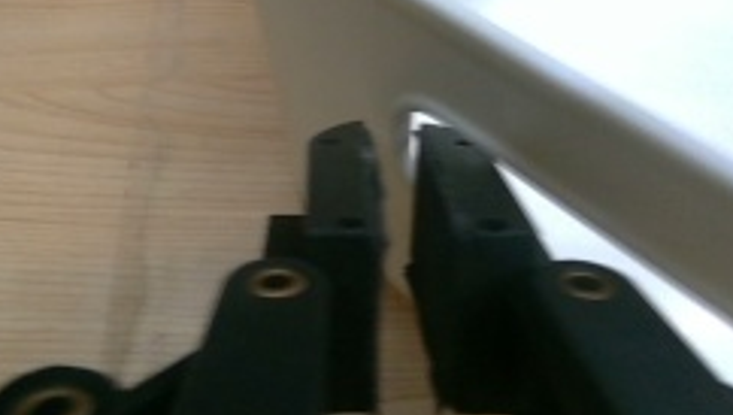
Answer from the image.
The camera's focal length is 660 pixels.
Need to know how much deeper the spot at (670, 4) is than the spot at (304, 337). I need it in millimeters. Return JSON.
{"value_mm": 151}
Work out how far the spot at (601, 346) is from the camera's viewpoint. I need it in millimeters. Return JSON.
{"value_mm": 65}
Identify whichever of the spot at (210, 289) and the spot at (510, 395) lies farther from the camera. Return JSON.
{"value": "spot at (210, 289)"}
What distance separates the spot at (56, 249) from the camera? I need it in millimeters. Return JSON.
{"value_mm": 166}
From the camera, how far is the spot at (86, 304)? I need it in millimeters. Return JSON.
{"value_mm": 158}
